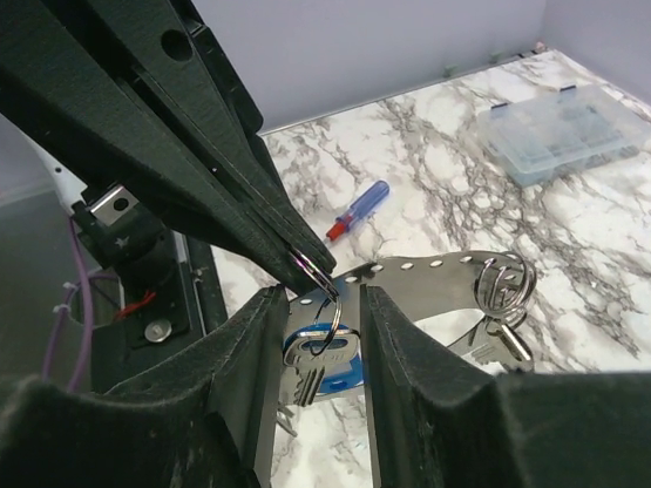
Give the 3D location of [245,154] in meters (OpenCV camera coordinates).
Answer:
(-0.024, -0.027, 0.139)

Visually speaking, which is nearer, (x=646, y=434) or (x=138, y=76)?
(x=646, y=434)

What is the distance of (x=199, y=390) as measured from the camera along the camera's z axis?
0.070m

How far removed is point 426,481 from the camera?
6.1 centimetres

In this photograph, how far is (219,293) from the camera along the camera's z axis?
569 mm

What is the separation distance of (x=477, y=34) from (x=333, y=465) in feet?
2.553

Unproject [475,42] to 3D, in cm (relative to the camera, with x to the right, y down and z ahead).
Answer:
(28.5, -38.1, 85.0)

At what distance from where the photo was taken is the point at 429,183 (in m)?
0.644

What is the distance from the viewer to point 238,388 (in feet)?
0.263

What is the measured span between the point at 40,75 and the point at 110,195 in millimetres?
68

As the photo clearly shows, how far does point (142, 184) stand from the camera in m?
0.149

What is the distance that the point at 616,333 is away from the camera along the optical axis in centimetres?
46.5

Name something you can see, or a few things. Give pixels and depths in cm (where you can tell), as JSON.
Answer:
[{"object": "keyring", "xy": [503, 286]}, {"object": "slippery blue-headed key", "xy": [330, 352], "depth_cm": 16.3}]

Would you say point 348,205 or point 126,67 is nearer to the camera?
point 126,67

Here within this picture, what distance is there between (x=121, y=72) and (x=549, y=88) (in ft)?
2.617

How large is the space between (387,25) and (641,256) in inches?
20.88

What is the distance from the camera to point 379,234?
59.6 centimetres
